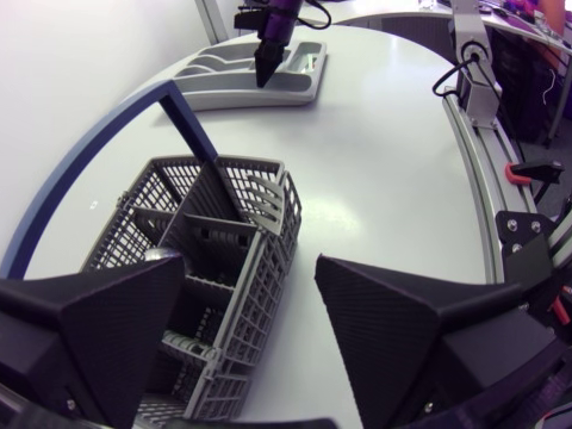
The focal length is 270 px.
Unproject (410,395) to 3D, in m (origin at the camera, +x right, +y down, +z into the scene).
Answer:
(0.032, 0.044, 0.050)

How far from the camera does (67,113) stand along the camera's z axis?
1.719 ft

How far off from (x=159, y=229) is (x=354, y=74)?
49.6cm

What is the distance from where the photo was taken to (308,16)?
2.875 ft

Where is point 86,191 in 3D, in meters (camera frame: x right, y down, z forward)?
(-0.407, -0.042, 0.444)

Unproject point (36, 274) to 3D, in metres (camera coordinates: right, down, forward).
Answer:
(-0.455, 0.127, 0.333)

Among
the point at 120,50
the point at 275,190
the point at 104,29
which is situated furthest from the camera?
the point at 120,50

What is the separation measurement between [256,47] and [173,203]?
0.55 m

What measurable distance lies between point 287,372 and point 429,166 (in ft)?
1.02

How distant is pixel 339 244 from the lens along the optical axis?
0.30m

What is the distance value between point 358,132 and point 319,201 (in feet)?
0.48

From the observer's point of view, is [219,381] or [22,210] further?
[22,210]

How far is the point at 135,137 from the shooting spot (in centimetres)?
52.0

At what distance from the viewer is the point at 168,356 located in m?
0.21

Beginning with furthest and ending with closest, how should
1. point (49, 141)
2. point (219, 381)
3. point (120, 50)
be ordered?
1. point (120, 50)
2. point (49, 141)
3. point (219, 381)

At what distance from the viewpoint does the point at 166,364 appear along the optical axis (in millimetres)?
207

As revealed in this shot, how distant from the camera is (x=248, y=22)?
1.187 feet

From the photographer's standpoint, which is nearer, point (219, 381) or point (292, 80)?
point (219, 381)

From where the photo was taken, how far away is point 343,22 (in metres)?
0.79

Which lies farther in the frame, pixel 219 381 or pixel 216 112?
pixel 216 112

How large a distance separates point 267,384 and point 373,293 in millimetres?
208

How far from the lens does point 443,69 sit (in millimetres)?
488

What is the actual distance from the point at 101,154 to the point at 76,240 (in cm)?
25.0
